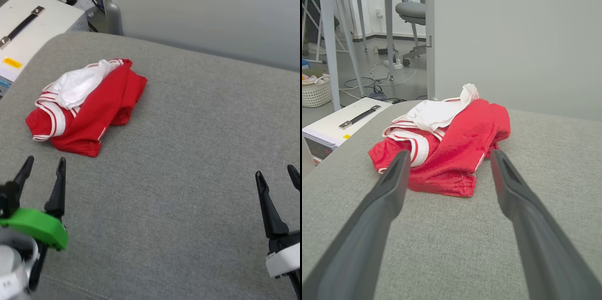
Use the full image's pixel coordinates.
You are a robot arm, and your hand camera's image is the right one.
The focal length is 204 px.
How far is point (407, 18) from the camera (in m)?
1.683
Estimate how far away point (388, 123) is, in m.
0.412
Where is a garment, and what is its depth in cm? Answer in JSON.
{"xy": [452, 147], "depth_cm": 25.5}
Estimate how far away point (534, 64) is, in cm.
60.4
